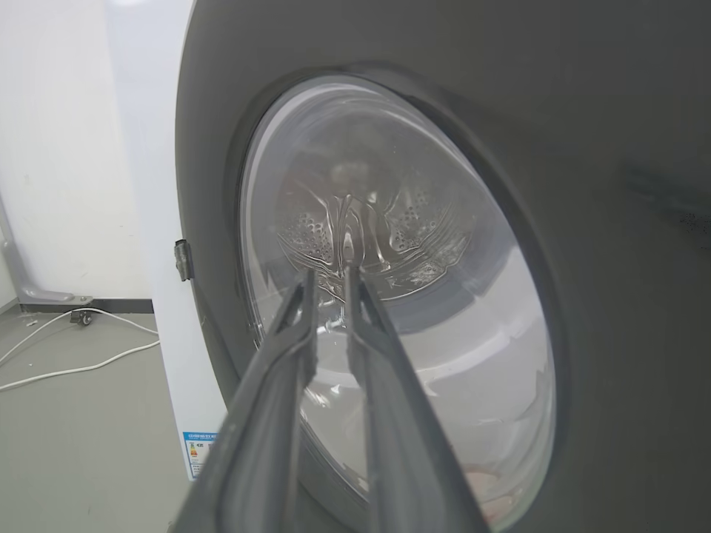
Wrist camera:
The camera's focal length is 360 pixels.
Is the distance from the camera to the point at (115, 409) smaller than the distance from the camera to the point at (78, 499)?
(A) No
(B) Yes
A

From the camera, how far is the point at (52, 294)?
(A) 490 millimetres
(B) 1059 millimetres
B

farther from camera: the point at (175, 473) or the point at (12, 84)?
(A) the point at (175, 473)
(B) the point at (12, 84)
B

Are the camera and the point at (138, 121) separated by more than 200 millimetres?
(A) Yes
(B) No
A

